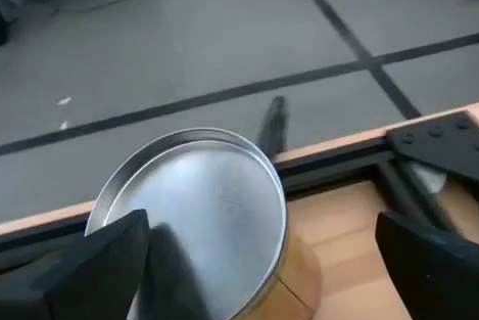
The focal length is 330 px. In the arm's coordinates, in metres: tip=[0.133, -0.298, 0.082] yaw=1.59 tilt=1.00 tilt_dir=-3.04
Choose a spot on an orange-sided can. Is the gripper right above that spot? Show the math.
Orange-sided can: pixel (203, 240)
Going straight down, the gripper lands at: (268, 223)
Error right in the image ≈ -0.021 m
Error up in the image ≈ -0.006 m
Image right, in the arm's axes = (cos(yaw), sin(yaw)) = (cos(1.59), sin(1.59)) = (-0.019, 1.000)
Image up, in the arm's axes = (-sin(yaw), cos(yaw)) = (-1.000, -0.019)
Move = error right × image right + error up × image up = -0.021 × (-0.019, 1.000) + (-0.006) × (-1.000, -0.019) = (0.006, -0.021) m
New position = tip + move = (0.133, -0.298) + (0.006, -0.021) = (0.139, -0.319) m
Length of the move = √(0.006² + (-0.021)²) = 0.022 m
Lined up (within 0.02 m)? 0.022 ≥ 0.02, so no
